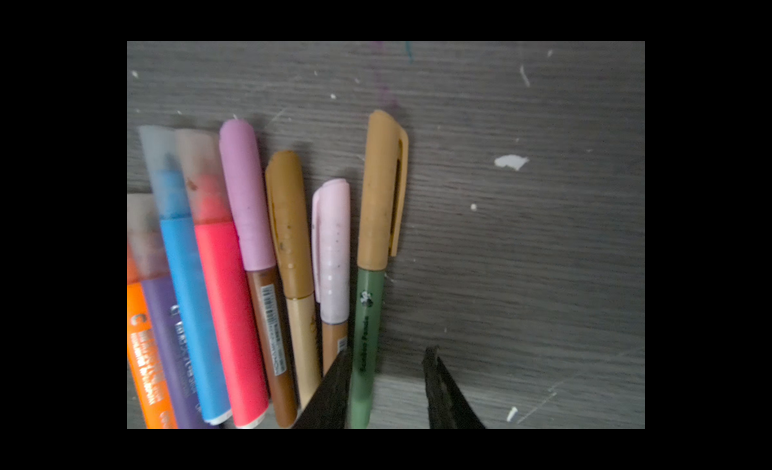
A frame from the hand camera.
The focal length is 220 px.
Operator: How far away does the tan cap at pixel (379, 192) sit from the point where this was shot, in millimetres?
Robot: Maybe 87 millimetres.
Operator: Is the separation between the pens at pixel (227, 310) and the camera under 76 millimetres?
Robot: no
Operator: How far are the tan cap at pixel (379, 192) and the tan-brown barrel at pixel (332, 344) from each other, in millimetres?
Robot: They're about 66 millimetres apart.
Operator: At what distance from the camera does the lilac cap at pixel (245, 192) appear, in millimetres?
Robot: Around 92 millimetres.
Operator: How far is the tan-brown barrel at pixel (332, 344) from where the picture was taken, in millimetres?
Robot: Maybe 98 millimetres.
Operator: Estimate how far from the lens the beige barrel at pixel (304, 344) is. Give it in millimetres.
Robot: It's about 100 millimetres away.
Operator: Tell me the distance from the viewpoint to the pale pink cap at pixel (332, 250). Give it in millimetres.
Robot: Approximately 91 millimetres.
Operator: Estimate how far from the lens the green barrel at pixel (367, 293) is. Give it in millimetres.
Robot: Maybe 93 millimetres.
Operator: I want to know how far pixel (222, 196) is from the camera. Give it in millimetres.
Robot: Maybe 96 millimetres.
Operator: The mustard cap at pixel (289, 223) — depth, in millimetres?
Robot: The camera is 92 millimetres from the mustard cap at pixel (289, 223).
